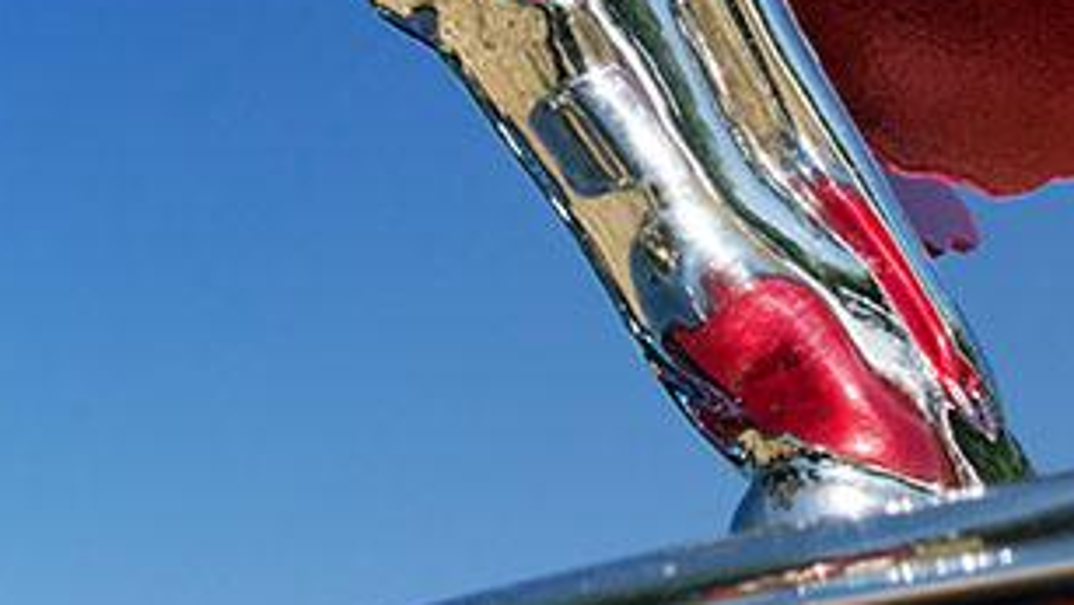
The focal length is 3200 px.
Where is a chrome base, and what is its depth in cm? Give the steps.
Location: (823, 494)
Endpoints: (739, 505), (935, 494)
Size in pixels = √((935 − 739)² + (505 − 494)²) = 196 px
True size ≈ 2.2 cm
Distance from the camera = focal length × true size ÷ size in pixels = 3200 × 2.2 ÷ 196 = 35.9 cm
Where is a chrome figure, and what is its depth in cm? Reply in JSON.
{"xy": [662, 64], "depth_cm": 39.3}
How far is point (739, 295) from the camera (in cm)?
37.2
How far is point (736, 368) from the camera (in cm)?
36.9
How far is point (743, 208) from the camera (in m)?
0.38
